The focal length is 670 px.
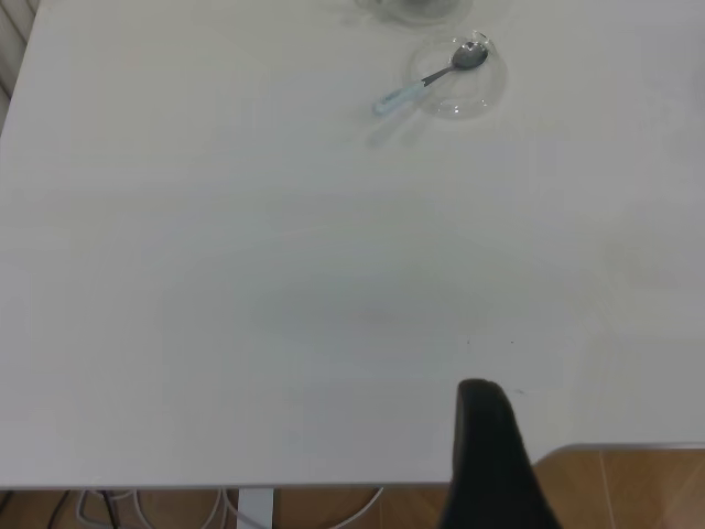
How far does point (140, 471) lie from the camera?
445mm

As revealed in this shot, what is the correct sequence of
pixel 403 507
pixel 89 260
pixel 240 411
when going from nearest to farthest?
pixel 240 411 → pixel 89 260 → pixel 403 507

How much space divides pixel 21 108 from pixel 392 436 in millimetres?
416

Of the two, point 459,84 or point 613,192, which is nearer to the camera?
point 613,192

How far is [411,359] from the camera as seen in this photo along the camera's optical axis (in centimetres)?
47.7

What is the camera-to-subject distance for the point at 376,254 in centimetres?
51.5

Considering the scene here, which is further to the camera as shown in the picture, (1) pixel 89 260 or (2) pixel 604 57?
(2) pixel 604 57

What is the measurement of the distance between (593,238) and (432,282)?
0.424 ft

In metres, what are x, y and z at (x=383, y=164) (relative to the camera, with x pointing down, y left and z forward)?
(-0.088, -0.020, 0.551)

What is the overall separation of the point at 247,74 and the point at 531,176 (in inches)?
10.23

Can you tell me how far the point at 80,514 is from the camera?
113.8 centimetres

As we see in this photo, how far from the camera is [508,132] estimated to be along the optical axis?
563 millimetres

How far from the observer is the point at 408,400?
18.26 inches

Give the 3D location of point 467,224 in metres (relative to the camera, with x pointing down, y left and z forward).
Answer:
(-0.038, -0.084, 0.525)

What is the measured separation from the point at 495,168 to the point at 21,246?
1.228 ft

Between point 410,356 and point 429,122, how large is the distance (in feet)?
0.682

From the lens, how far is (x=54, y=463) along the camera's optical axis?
0.448m

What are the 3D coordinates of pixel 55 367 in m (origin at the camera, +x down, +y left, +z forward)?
(0.067, 0.213, 0.477)

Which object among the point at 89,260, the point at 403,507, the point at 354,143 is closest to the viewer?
the point at 89,260

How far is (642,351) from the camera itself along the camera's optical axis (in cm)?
47.8

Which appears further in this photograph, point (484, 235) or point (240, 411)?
point (484, 235)

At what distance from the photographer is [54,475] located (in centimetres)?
44.5

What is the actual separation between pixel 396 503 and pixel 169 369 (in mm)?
728
